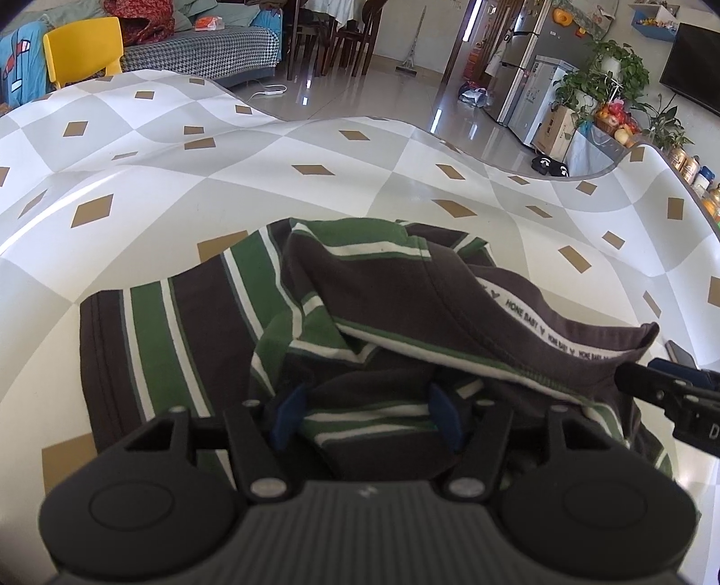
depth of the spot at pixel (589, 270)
Approx. 36.2 centimetres.
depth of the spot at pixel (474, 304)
Approx. 13.3 centimetres.
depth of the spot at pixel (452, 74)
Approx. 369.0 centimetres.
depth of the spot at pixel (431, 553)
Approx. 4.3 centimetres.
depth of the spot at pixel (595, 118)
Approx. 143.3 centimetres.
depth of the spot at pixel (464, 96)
Approx. 290.2 centimetres.
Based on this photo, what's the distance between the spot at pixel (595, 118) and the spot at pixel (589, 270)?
Approx. 189.5 centimetres.
